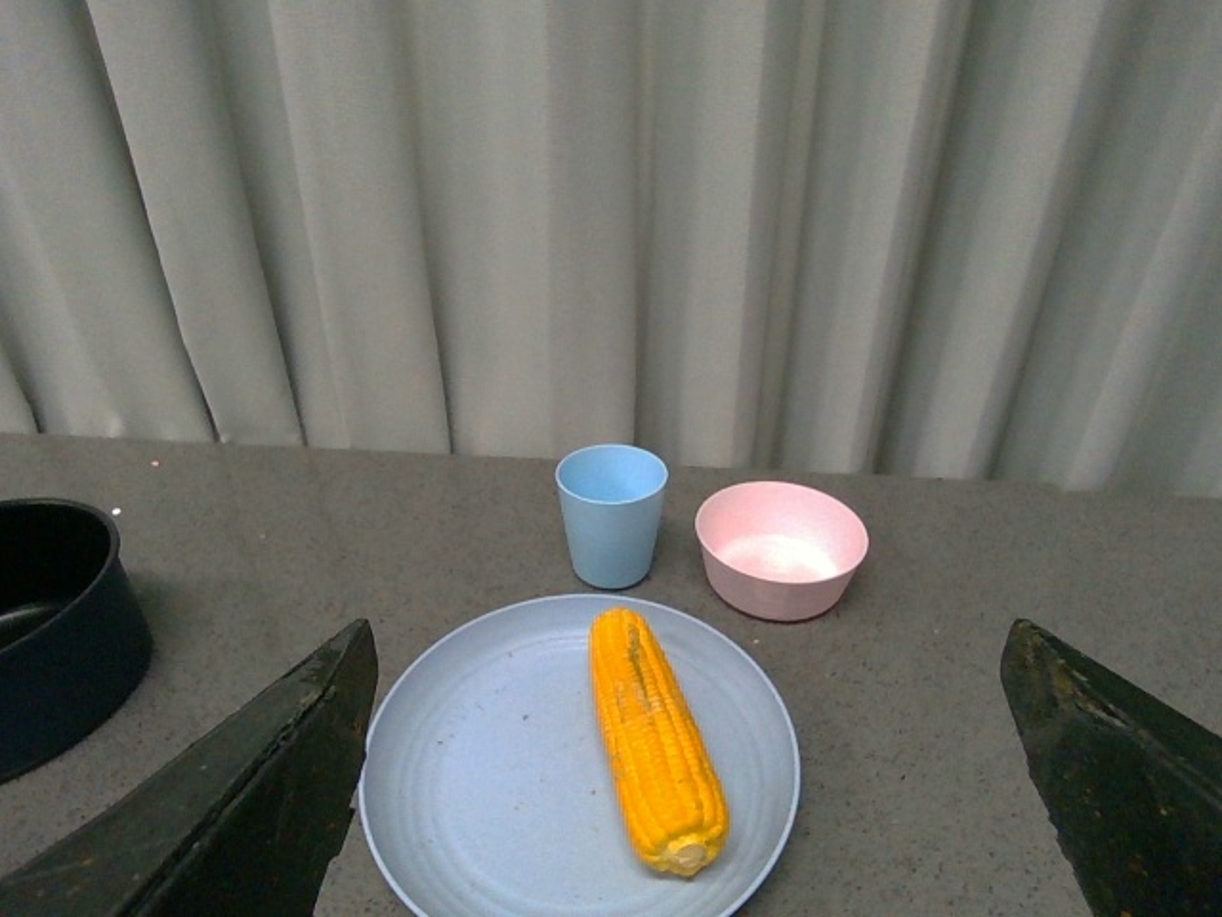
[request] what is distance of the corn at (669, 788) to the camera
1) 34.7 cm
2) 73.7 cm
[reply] 1
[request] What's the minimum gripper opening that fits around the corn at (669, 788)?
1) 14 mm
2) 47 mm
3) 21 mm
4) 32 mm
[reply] 2
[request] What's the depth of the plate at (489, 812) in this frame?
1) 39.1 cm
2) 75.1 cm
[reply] 1
